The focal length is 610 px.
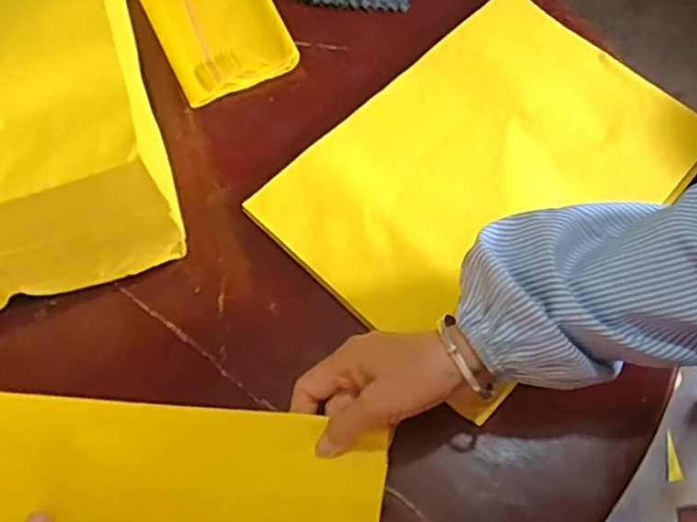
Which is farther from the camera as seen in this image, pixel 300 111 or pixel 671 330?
pixel 300 111

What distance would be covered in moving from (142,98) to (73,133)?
0.142m

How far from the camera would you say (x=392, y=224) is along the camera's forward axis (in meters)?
0.526

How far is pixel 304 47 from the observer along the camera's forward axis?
2.078 ft

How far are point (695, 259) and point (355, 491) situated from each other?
10.63 inches

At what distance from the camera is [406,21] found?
645 mm

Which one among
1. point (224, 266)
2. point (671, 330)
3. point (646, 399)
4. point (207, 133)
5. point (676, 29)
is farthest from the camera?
point (676, 29)

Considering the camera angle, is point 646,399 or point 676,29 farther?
point 676,29

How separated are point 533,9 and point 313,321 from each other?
383mm

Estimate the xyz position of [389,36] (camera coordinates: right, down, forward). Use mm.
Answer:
(46, -242, 644)

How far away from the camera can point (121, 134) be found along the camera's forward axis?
17.92 inches

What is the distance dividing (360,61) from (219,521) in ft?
1.445

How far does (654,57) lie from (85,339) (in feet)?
4.009

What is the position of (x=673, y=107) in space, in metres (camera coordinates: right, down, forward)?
(0.311, -0.148, 0.529)

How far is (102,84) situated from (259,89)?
18.0 cm

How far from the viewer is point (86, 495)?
0.469 m

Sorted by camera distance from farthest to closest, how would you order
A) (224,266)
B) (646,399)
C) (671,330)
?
(224,266)
(646,399)
(671,330)

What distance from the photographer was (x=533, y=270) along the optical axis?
14.57 inches

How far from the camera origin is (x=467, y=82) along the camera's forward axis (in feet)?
1.888

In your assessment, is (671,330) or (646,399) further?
(646,399)

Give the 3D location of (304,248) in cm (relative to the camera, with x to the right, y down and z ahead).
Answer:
(-3.2, -1.2, 52.7)

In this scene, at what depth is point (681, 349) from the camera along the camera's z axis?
355 millimetres

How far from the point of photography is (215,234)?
0.570 m
